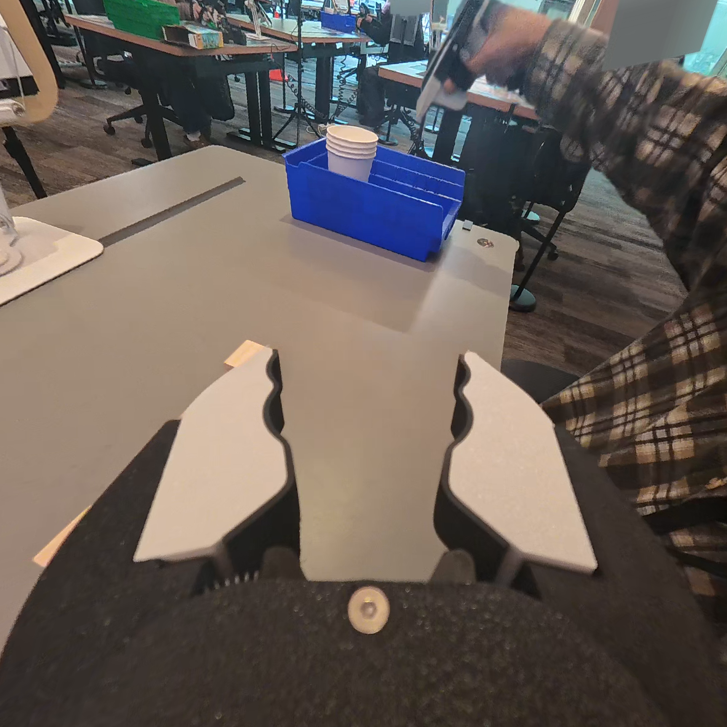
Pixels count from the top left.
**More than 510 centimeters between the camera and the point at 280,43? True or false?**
False

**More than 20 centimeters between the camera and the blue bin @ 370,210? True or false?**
True

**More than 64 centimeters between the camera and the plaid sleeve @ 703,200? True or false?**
False

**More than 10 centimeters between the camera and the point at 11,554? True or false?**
True

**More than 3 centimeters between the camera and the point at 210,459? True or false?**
True

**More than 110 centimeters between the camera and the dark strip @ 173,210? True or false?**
False

